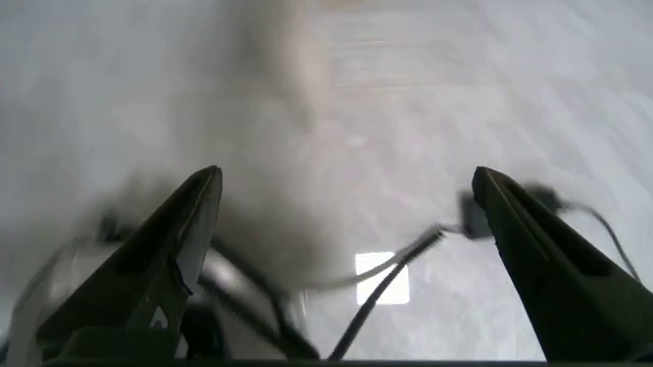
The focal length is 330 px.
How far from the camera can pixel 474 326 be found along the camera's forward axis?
0.731 m

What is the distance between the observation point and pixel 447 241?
2.424 ft

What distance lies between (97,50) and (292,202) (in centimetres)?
58.1

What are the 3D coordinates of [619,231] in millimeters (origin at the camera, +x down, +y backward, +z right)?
(114, -757, 674)

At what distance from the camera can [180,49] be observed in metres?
0.776

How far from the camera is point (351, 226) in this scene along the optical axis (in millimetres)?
741

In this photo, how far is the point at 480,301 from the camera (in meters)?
0.731

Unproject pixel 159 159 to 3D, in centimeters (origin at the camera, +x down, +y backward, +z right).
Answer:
(-5.2, -76.2, -37.9)

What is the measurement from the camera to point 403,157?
2.473 feet

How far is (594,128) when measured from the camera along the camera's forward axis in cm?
78.3

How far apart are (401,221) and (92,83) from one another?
0.780 m

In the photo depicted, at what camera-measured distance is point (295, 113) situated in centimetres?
75.8

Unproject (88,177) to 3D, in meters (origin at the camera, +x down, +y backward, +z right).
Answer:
(-0.010, -0.765, -0.547)

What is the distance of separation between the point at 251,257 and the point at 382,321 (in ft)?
1.056

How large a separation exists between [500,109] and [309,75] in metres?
0.451

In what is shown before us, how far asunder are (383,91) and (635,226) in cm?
65.6

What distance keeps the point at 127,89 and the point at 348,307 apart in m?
0.711

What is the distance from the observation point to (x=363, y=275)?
738 mm
